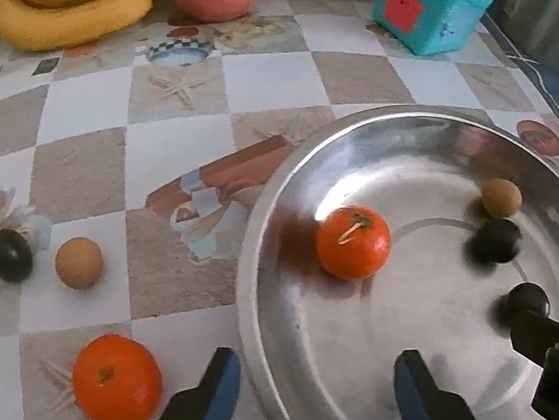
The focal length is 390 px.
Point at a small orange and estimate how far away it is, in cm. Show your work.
Position in the image: (354, 238)
Edge pixels: (315, 242), (390, 242)
Span in pixels = 390 - 315 = 75 px
Actual span ≈ 3.5 cm
Depth = focal length · actual span / span in pixels = 390 · 3.5 / 75 = 18.2 cm
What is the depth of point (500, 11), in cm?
37.3
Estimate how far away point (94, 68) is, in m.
0.237
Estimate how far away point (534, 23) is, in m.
0.336
